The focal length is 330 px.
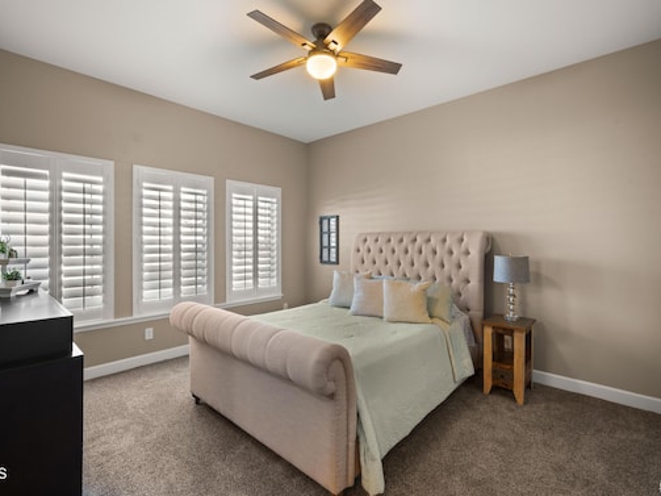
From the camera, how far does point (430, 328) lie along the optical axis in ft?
8.83

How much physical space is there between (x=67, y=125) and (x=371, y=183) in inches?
126

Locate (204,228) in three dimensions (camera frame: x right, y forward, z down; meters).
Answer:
(-1.51, 4.09, -0.24)

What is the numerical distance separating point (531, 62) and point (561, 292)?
2.04 metres

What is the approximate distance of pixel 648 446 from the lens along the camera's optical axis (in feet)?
6.85

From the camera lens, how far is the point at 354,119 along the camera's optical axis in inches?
166

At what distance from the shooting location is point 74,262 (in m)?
3.21

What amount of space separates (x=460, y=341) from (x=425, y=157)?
6.87ft

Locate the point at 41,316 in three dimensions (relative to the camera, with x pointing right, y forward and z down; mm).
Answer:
(-1344, 1615, 319)

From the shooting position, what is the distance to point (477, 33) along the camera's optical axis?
2430 millimetres

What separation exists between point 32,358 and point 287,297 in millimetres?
3568

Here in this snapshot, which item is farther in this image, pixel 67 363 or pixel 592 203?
pixel 592 203

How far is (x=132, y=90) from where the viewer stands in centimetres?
354

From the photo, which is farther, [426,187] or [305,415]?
[426,187]

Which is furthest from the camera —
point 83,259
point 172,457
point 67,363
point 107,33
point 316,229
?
point 316,229

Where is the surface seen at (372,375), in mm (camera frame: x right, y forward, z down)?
(257, 1989, 764)

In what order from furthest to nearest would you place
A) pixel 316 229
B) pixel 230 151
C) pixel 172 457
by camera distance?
pixel 316 229 → pixel 230 151 → pixel 172 457

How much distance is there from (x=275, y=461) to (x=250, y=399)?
1.29 feet

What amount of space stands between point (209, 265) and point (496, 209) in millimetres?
3299

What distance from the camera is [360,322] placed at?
2.90 m

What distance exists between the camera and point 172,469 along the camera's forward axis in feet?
6.68

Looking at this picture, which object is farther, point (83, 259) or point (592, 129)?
point (83, 259)

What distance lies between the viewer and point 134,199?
11.7 feet
